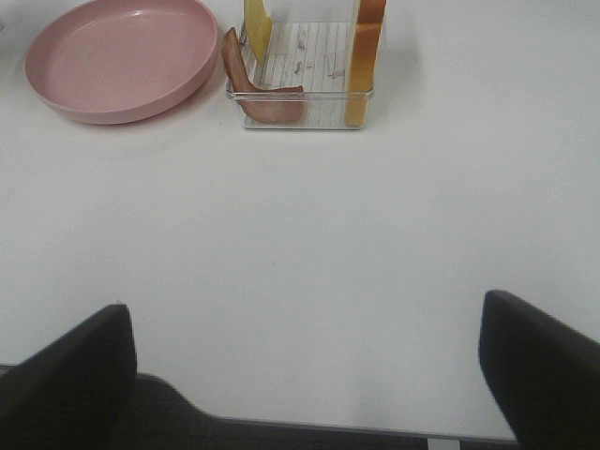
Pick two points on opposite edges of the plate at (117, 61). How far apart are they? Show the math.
True size: about 19.4 cm
Opposite edges: (25, 61), (214, 61)
Size in pixels = 214 - 25 = 189 px
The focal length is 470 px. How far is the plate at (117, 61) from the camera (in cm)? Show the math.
Depth = focal length * true size / size in pixels = 470 * 19.4 / 189 = 48.2 cm
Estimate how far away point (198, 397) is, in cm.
31.6
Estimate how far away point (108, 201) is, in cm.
41.5
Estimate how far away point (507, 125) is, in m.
0.43
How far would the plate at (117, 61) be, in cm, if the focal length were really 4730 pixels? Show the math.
Depth = focal length * true size / size in pixels = 4730 * 19.4 / 189 = 485.5 cm
